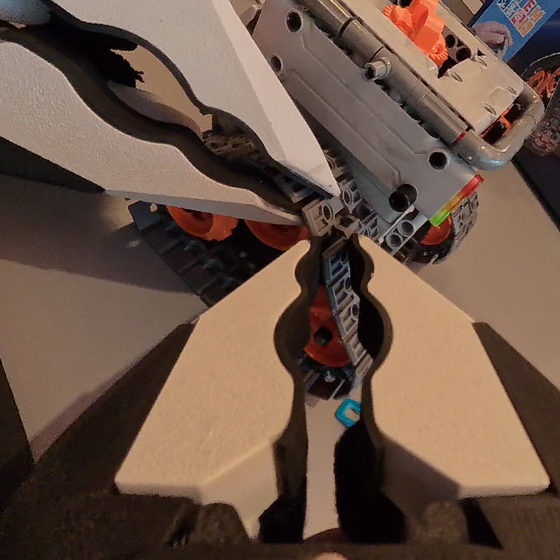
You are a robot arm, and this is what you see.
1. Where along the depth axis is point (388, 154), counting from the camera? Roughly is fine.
Approx. 6 inches
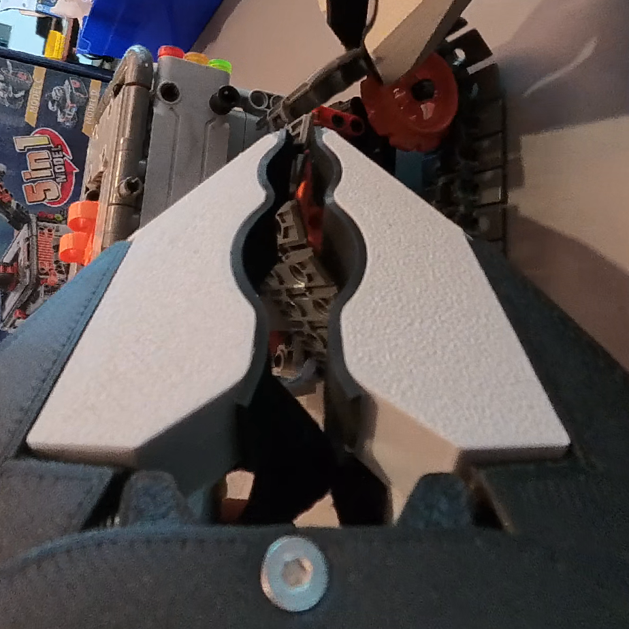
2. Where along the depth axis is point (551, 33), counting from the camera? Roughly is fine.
Approx. 6 inches
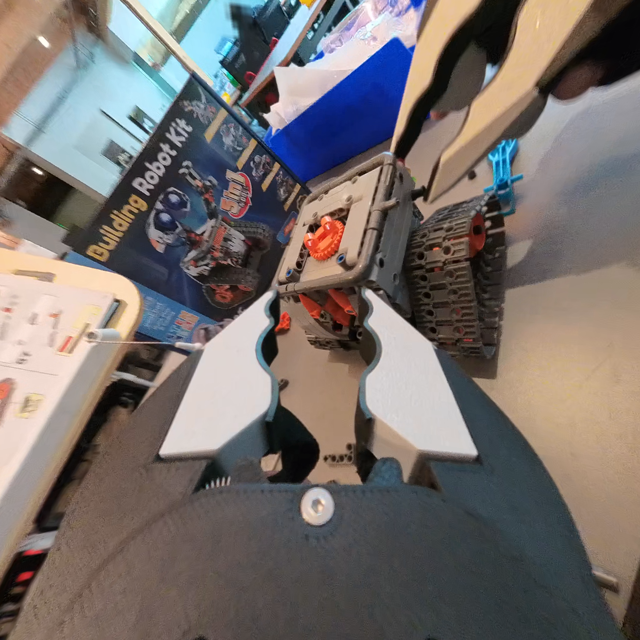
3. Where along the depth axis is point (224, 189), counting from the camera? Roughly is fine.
Approx. 15 inches
